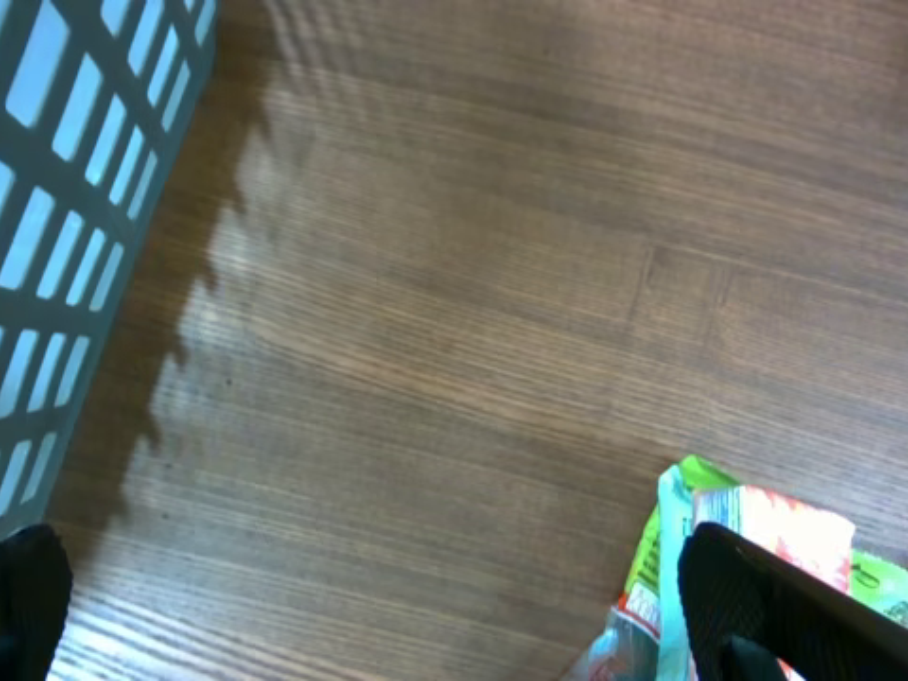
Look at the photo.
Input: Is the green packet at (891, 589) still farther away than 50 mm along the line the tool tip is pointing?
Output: Yes.
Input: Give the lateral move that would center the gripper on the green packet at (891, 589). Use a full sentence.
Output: I need to move sideways to line up with the green packet at (891, 589), and the move is 214 mm to the right.
